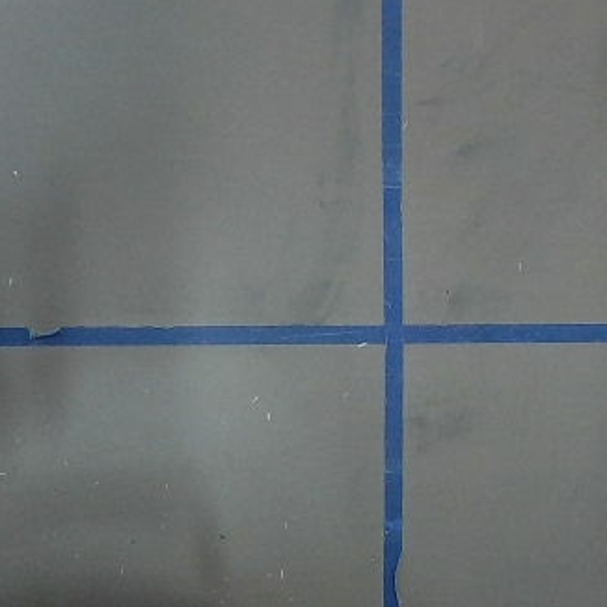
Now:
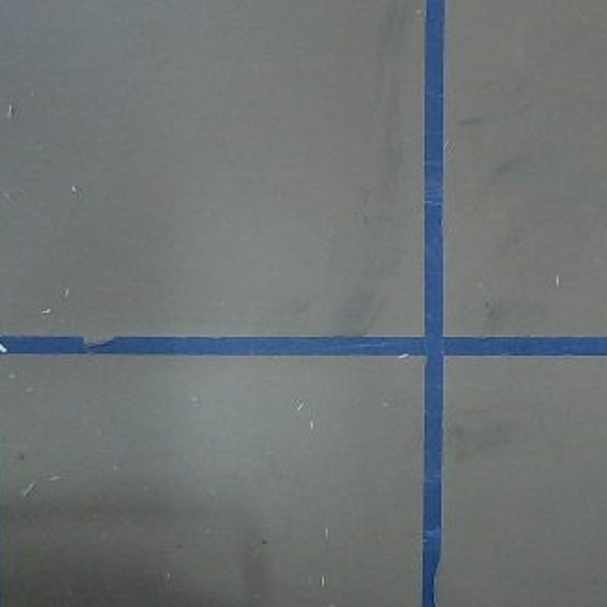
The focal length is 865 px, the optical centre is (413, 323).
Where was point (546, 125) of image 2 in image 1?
[507, 106]
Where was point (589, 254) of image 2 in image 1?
[552, 238]
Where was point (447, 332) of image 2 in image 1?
[407, 319]
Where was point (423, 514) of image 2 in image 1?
[384, 506]
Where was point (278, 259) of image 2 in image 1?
[231, 246]
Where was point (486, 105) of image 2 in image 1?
[446, 85]
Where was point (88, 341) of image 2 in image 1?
[34, 332]
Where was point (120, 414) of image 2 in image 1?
[68, 407]
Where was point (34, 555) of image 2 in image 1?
out of view
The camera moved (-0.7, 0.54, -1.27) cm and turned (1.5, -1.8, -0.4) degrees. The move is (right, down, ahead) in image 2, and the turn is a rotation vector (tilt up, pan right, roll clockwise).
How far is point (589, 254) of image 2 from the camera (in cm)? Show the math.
In image 1: (552, 238)
Lens distortion: small
Without the rotation = (552, 238) rotated by (-1.5, 1.8, 0.4) degrees = (580, 261)
Parallax in x = 580 - 589 = -9 px, too small to triangulate
Depth ≈ 46.0 cm
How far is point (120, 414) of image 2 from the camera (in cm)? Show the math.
In image 1: (68, 407)
Lens distortion: small
Without the rotation = (68, 407) rotated by (-1.5, 1.8, 0.4) degrees = (98, 426)
Parallax in x = 98 - 120 = -22 px
Pixels from centre = 98 - 413 = -315 px
Depth = (focal length × move right - pixels from centre × move ahead) / parallax = (865 × (-0.7) - (-315) × (-1.27)) / (-22) = (-605.5 - 400.05) / (-22) = -1005.55 / (-22) = 45.7 cm
